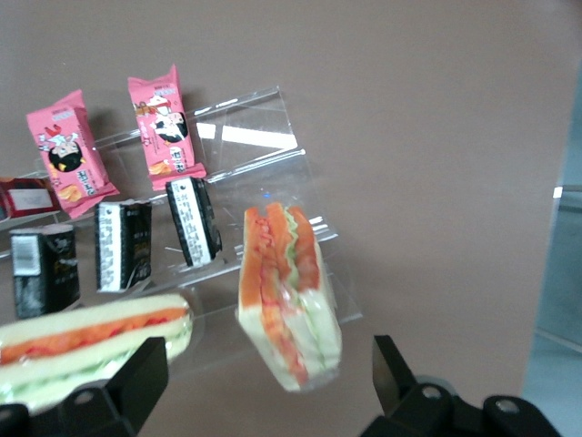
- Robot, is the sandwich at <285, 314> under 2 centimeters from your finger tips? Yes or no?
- No.
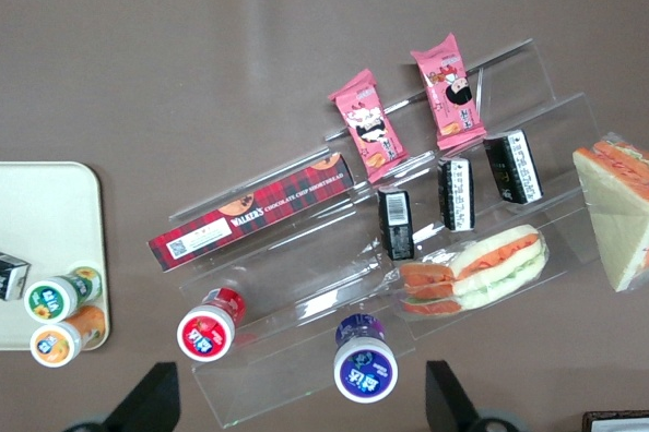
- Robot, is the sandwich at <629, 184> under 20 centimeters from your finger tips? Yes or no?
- No.
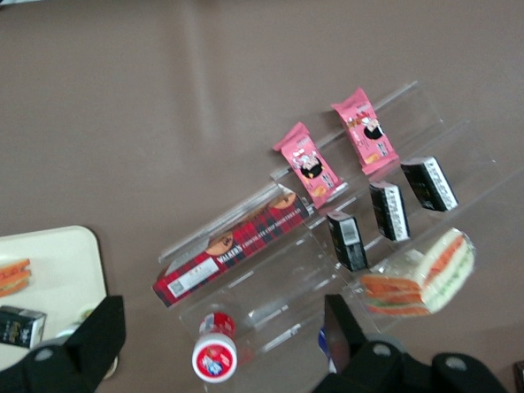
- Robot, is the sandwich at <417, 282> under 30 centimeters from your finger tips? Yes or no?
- Yes.
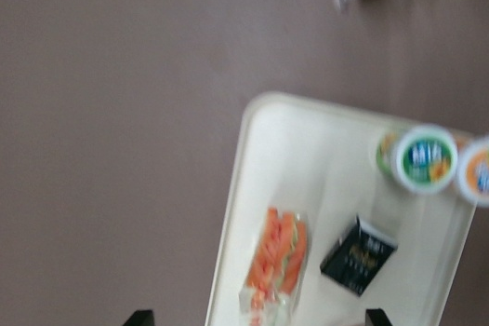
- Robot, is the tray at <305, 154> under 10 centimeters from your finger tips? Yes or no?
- No.
